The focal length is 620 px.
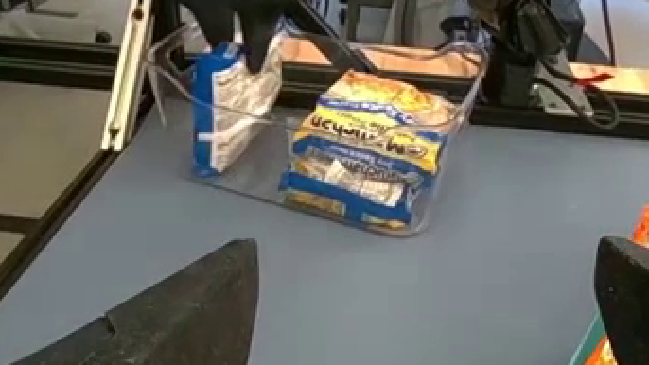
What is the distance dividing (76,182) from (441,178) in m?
0.31

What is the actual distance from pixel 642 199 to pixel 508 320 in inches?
8.34

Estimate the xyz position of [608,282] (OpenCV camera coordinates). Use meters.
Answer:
(0.047, 0.017, 0.099)

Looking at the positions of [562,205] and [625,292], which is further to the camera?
[562,205]

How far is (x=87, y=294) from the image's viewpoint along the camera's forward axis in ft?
1.41

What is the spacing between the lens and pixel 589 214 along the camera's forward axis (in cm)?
50.5

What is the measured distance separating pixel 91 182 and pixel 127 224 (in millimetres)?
70

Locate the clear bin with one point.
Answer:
(228, 114)

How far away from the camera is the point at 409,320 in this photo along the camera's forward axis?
41.0 cm

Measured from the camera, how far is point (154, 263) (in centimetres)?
45.3

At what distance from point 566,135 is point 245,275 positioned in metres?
0.58

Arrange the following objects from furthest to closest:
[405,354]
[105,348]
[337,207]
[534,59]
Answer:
[534,59] → [337,207] → [405,354] → [105,348]

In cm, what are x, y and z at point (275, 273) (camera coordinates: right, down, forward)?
(-3.4, 6.4, 44.6)

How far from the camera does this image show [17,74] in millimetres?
679

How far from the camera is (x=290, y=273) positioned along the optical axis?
1.465 feet

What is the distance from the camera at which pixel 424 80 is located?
0.62 metres

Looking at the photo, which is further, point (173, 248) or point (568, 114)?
point (568, 114)

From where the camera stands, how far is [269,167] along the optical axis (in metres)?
0.54
